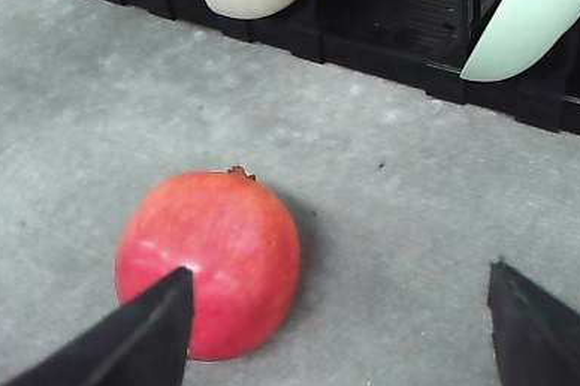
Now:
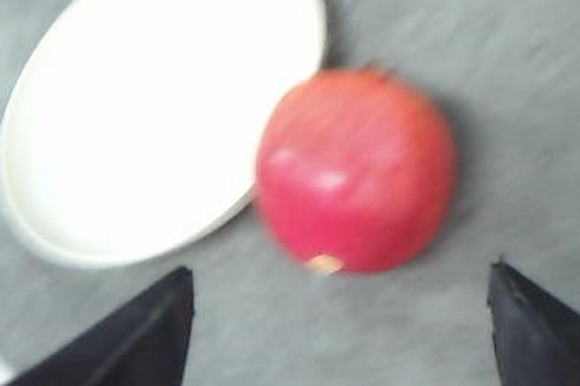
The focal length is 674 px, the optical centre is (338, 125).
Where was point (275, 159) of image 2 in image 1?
[137, 247]
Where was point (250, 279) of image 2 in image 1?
hidden
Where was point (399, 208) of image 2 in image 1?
[247, 295]
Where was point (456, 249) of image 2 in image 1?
[298, 339]
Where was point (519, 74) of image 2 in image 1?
[362, 187]
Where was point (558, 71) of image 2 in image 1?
[393, 186]
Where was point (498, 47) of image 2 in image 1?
[346, 163]
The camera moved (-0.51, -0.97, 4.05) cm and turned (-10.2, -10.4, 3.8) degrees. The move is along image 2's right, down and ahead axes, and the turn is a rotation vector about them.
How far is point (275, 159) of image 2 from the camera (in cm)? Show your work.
In image 1: (137, 247)
Lens distortion: small
With the camera's turn undone = (137, 247) rotated by (10.2, 10.4, -3.8) degrees = (271, 132)
Disparity in y = 132 - 159 = -27 px
Pixels from centre = 132 - 125 = 7 px
Depth = (focal length * move down - pixels from centre * move ahead) / disparity = (674 * (-0.97) - 7 * 4.05) / (-27) = (-653.78 - 28.35) / (-27) = -682.13 / (-27) = 25.3 cm
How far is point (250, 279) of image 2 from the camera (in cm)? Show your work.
In image 1: hidden, so can't triangulate
Estimated depth ~ 30.8 cm
